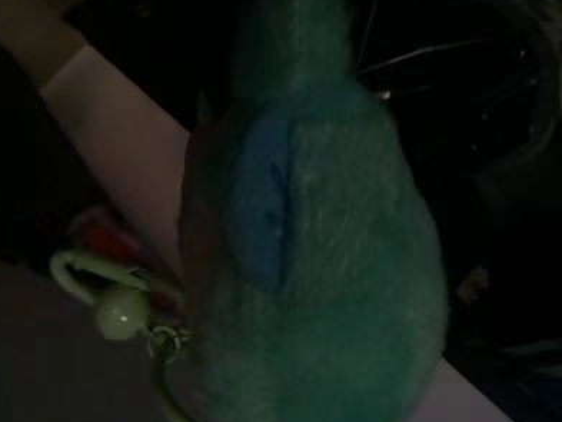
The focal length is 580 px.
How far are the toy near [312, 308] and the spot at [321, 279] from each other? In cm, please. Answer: 0.4 centimetres
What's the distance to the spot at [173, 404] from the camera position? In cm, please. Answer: 12.5 centimetres
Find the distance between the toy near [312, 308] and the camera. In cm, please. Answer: 7.0 centimetres
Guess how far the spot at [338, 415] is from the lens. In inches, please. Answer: 2.9 inches
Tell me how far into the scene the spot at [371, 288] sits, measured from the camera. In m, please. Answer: 0.074 metres
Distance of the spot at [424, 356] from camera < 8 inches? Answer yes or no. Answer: yes
